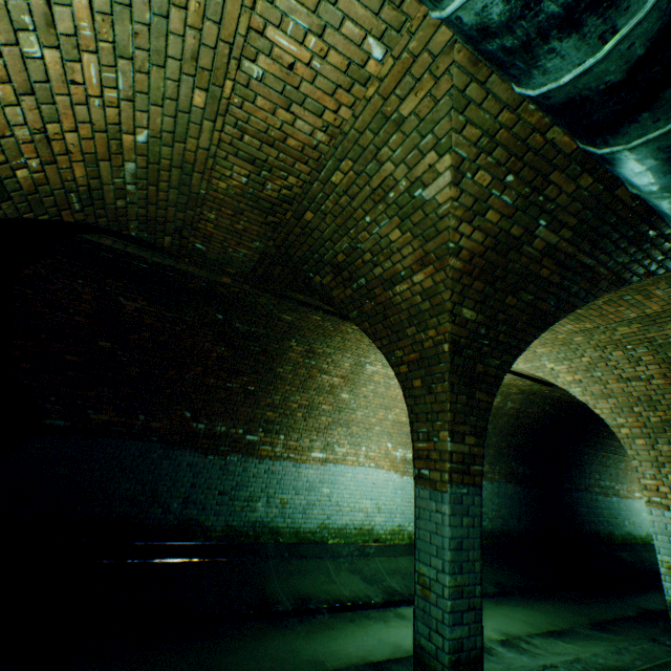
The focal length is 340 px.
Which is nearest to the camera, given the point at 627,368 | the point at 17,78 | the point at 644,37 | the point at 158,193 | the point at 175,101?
the point at 644,37

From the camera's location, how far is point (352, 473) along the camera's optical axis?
320 inches

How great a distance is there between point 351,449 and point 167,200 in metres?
6.71

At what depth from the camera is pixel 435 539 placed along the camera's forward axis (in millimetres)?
3109

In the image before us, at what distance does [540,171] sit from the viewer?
8.55ft

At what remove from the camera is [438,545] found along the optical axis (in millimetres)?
3062

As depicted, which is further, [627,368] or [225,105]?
[627,368]

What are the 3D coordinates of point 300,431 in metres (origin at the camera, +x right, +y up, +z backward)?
(-0.81, -2.21, -7.72)

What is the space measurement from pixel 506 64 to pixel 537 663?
21.0ft

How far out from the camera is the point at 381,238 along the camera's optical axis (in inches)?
131

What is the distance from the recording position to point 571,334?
5613 mm

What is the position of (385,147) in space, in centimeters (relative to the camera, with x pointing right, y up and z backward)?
(39, 147, -262)

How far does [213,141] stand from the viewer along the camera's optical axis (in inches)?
112

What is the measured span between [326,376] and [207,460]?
9.86 feet

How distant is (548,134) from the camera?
94.3 inches

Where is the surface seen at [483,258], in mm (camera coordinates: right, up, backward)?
(1346, 699, -3043)

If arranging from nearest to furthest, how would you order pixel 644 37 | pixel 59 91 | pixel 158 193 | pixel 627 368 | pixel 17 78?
1. pixel 644 37
2. pixel 17 78
3. pixel 59 91
4. pixel 158 193
5. pixel 627 368

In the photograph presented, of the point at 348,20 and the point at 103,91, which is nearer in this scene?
the point at 348,20

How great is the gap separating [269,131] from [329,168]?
0.57 metres

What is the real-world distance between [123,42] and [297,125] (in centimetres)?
116

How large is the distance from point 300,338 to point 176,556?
178 inches

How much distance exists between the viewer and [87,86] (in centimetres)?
218

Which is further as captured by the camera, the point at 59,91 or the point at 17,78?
the point at 59,91
